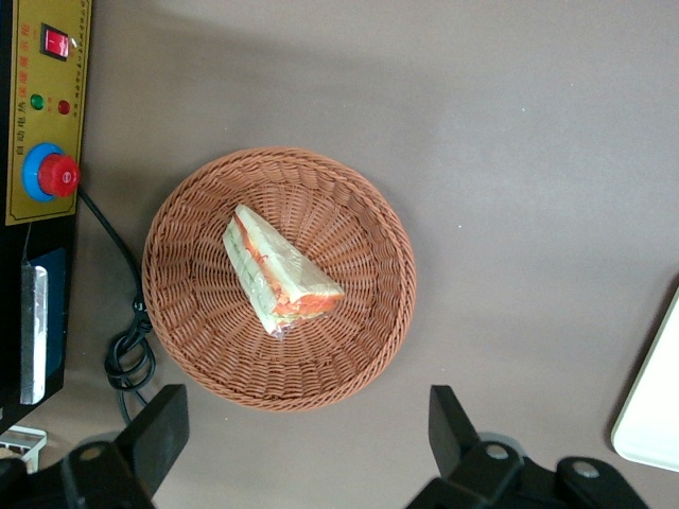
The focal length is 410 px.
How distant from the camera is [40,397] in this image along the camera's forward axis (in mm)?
425

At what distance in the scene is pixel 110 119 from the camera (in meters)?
0.46

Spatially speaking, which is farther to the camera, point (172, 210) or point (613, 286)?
point (613, 286)

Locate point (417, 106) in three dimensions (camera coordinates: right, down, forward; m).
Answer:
(0.082, -0.167, 0.446)

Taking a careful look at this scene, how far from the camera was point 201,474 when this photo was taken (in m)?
0.56

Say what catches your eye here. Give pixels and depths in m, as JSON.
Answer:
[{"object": "basket", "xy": [361, 351], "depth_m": 0.475}, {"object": "wrapped sandwich", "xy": [278, 271], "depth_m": 0.379}, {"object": "red emergency button", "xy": [56, 175], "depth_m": 0.400}]

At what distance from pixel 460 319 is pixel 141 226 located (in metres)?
0.40

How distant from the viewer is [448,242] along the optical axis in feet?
1.57

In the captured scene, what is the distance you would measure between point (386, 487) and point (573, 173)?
18.12 inches

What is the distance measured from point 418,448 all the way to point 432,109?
421 millimetres

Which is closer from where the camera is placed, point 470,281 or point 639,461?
point 470,281

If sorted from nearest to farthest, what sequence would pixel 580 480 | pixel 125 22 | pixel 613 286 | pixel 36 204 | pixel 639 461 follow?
pixel 580 480 < pixel 36 204 < pixel 125 22 < pixel 613 286 < pixel 639 461

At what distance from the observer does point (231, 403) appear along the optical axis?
531 millimetres

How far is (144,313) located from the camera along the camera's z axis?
48.2 centimetres

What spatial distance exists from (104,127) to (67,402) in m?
0.36

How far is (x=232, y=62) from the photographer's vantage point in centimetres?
44.2

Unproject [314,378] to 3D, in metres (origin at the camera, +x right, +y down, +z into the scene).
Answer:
(-0.033, 0.139, 0.484)

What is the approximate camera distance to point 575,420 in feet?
1.72
